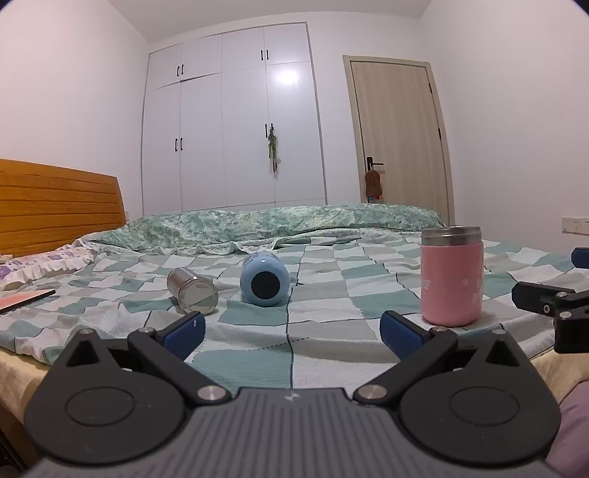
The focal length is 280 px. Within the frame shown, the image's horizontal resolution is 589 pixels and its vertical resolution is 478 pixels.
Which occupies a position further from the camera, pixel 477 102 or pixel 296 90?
pixel 296 90

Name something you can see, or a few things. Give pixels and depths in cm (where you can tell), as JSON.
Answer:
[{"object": "bed", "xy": [331, 286], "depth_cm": 50.7}, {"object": "rumpled green quilt", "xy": [279, 224], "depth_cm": 118.5}, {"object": "pink cup", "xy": [451, 276], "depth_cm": 27.1}, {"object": "blue cup", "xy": [263, 278], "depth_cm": 43.6}, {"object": "steel cup", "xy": [192, 292], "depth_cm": 40.6}, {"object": "wooden headboard", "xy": [55, 205]}]

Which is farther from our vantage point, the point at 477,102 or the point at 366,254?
the point at 477,102

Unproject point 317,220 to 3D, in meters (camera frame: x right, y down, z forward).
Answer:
(0.096, -0.102, 1.172)

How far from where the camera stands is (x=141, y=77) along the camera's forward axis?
2157mm

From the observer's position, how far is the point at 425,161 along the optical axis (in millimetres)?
2288

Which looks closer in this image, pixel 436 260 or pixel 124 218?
pixel 436 260

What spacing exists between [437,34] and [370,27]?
71.7 cm

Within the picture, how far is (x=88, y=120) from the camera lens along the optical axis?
149.4cm

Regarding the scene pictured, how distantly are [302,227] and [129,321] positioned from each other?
89.0 cm

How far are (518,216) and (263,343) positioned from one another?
2.009 metres

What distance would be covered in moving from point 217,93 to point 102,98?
109.4 centimetres

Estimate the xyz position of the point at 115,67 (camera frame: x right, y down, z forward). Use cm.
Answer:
(-161.7, -159.5, 168.2)

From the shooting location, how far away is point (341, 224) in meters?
1.142

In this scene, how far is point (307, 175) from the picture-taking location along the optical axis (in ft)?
7.647

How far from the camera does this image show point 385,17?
83.51 inches

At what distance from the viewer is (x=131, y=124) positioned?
2128 mm

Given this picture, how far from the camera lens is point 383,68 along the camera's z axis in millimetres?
2196
